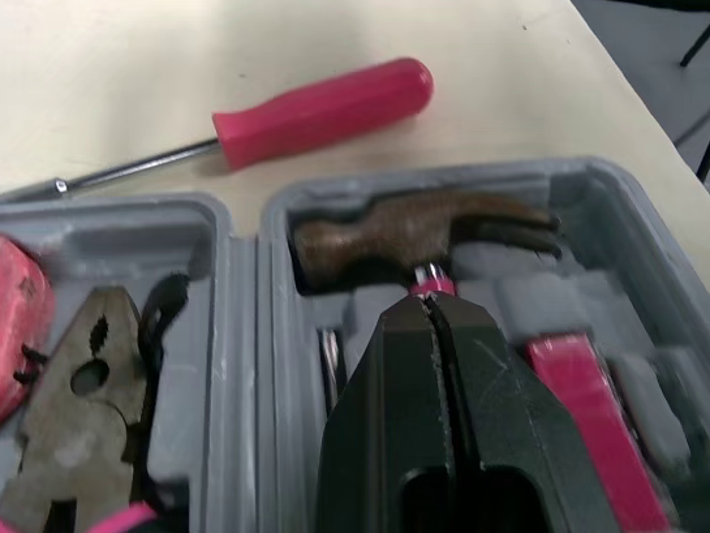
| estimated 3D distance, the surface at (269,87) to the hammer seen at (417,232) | 12 cm |
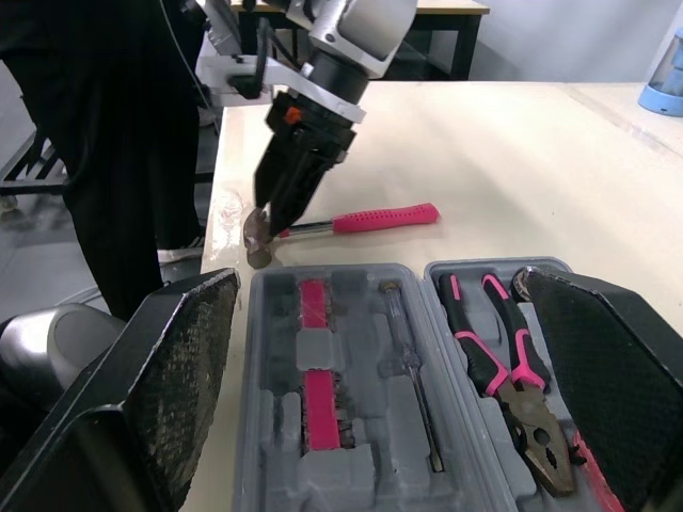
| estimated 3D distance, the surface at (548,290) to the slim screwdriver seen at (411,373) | 17 cm |
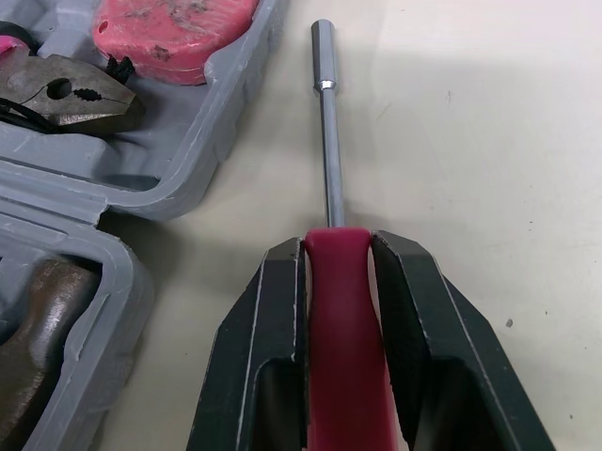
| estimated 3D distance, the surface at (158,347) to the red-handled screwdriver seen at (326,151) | 8 cm |
